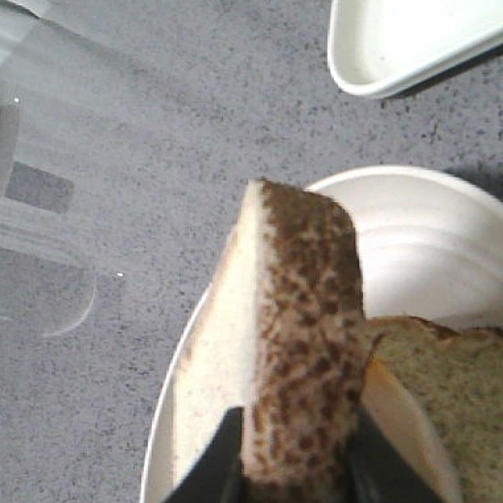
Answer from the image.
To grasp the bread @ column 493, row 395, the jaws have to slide right.
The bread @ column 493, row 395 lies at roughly 6.3 in from the camera.
